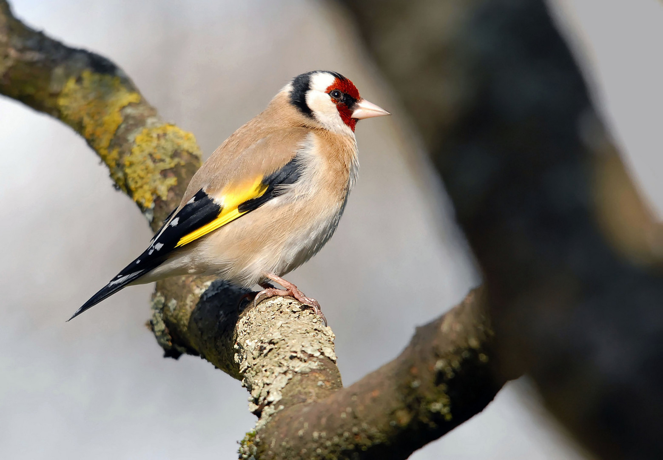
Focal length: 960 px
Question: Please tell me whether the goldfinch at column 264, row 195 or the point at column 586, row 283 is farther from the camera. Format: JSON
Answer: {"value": "goldfinch at column 264, row 195"}

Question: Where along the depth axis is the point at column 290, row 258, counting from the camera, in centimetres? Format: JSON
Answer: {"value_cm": 29.8}

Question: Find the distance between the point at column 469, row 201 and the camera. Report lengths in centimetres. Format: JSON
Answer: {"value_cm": 14.2}

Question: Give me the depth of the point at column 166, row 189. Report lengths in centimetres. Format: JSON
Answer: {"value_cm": 30.9}

